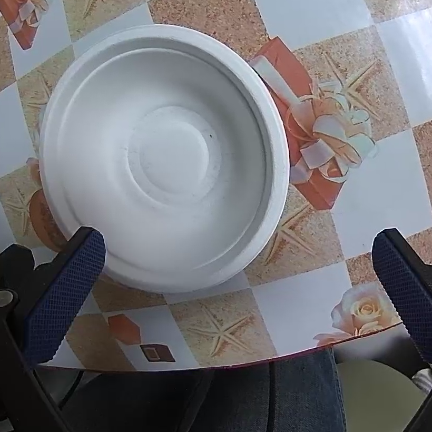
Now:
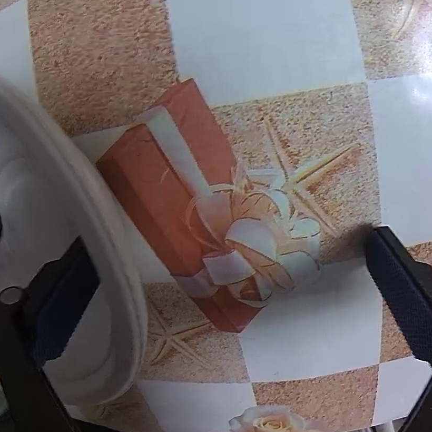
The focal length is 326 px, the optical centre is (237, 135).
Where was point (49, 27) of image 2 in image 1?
[171, 19]
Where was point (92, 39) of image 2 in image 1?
[208, 23]
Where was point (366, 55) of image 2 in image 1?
[371, 10]
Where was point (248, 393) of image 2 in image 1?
[344, 274]
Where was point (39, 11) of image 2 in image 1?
[160, 10]
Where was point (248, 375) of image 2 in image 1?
[342, 252]
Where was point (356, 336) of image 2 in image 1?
[411, 198]
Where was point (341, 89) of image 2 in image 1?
[361, 30]
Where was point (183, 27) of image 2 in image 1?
[266, 9]
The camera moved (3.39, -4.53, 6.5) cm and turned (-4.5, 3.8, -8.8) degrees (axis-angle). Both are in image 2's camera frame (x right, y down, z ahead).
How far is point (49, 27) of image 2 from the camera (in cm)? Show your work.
Match in image 1: (171, 19)
Lens distortion: too large to triangulate
Estimated depth: about 10.4 cm
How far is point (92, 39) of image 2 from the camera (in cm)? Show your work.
Match in image 1: (208, 23)
Lens distortion: too large to triangulate
Estimated depth: about 10.3 cm
